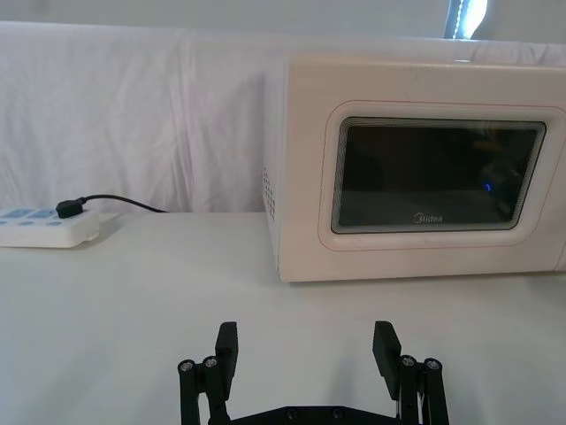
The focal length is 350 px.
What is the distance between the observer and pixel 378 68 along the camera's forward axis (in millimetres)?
314

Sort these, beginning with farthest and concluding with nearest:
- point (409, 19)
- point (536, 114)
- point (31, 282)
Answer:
point (409, 19) > point (31, 282) > point (536, 114)

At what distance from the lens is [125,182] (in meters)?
0.66

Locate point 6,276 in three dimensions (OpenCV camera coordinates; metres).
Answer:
(-0.333, 0.076, 0.414)

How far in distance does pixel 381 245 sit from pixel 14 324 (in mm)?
379

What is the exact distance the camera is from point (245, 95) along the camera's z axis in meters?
0.62

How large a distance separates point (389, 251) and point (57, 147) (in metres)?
0.59

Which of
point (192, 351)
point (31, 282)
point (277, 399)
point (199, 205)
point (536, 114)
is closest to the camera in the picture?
point (277, 399)

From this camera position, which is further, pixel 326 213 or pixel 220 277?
pixel 220 277

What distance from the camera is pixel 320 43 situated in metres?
0.61

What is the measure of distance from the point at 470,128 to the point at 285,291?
261mm

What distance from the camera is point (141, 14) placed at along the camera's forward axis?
0.76 metres

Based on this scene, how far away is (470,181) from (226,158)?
425 mm

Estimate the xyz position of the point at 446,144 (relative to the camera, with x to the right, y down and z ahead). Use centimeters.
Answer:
(16.4, -7.0, 35.9)

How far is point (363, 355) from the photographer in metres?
0.31

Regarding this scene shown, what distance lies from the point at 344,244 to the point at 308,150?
4.46 inches

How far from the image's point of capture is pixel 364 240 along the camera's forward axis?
1.265 ft

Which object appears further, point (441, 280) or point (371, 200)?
point (441, 280)

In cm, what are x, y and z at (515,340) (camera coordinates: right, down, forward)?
(21.8, 12.1, 33.0)

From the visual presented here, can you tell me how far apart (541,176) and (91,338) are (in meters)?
0.49

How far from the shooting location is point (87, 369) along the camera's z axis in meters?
0.29

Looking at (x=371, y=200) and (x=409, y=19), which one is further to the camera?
(x=409, y=19)

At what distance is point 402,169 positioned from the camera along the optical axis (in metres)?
0.36
